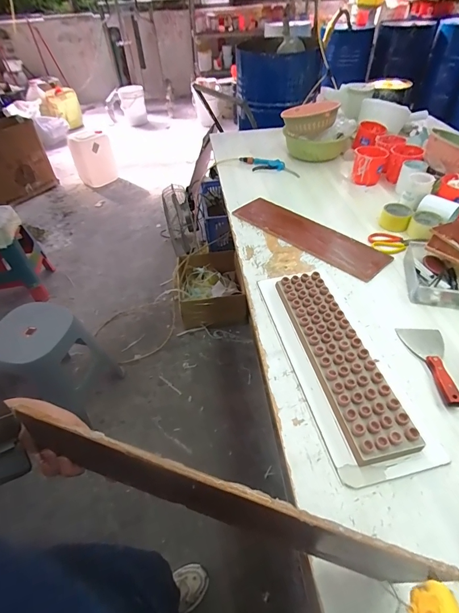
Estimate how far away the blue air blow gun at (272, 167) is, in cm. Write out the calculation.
Endpoints: (238, 158), (299, 177)
True span: about 27.1 cm
Span in the image = sqrt((299 - 238)^2 + (177 - 158)^2) = 64 px
Focal length: about 340 px
Depth = focal length * true span / span in the image = 340 * 27.1 / 64 = 144.0 cm
